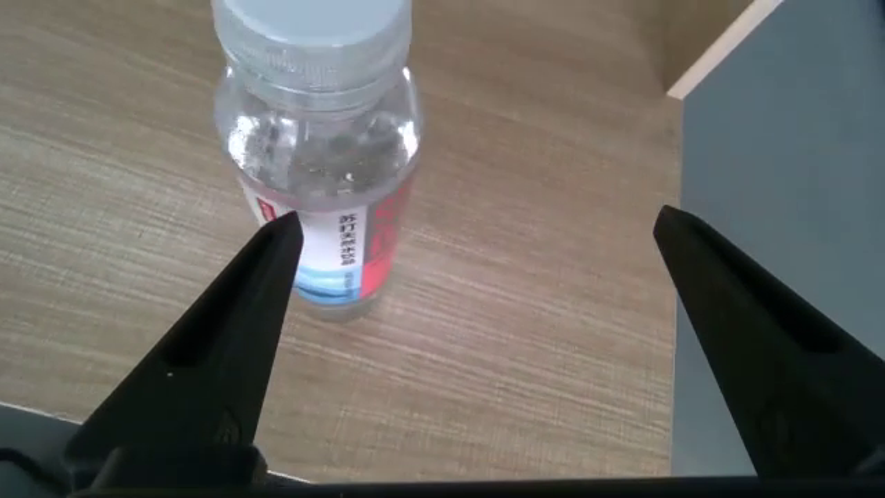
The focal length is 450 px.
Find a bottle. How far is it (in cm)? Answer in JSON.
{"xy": [318, 105], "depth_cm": 9.6}
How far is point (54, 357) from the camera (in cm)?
22.1
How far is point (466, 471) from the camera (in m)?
0.23
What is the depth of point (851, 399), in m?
0.07
